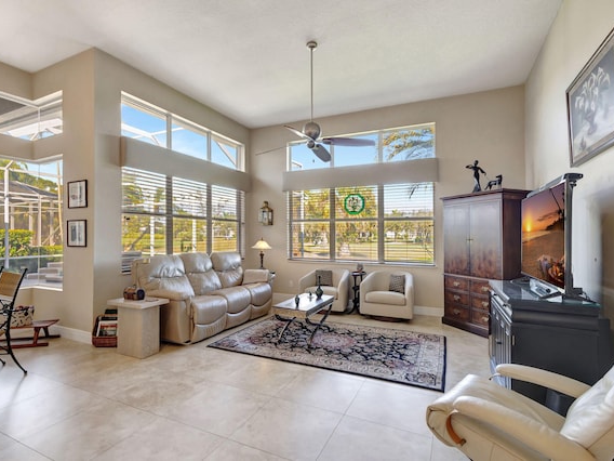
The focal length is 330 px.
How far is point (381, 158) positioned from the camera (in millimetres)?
6108

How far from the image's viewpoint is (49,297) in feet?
14.7

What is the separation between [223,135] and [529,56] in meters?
4.96

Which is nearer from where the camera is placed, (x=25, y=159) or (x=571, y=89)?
(x=571, y=89)

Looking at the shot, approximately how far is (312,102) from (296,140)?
3.71 ft

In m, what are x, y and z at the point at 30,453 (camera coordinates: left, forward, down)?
(1.69, 1.96, 1.37)

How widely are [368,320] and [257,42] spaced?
13.9ft

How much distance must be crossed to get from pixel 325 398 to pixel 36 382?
8.66 feet

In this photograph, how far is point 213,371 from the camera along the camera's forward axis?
324 centimetres

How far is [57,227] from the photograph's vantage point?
4.52 m

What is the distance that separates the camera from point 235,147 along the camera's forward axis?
273 inches

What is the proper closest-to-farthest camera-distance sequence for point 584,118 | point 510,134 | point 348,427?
1. point 348,427
2. point 584,118
3. point 510,134

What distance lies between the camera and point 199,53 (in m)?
4.14

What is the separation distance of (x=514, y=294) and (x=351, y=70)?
11.6 feet

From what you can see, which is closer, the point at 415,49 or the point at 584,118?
the point at 584,118

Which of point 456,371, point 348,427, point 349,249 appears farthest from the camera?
point 349,249

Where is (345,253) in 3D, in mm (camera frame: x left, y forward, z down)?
(-736, 6389, 451)

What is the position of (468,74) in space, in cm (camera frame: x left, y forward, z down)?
(-231, 478, -224)

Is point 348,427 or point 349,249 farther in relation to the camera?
point 349,249

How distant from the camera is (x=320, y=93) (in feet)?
17.5

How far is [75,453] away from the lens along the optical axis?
197 centimetres

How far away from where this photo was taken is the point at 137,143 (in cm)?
448

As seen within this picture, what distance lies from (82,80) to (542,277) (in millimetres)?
5518
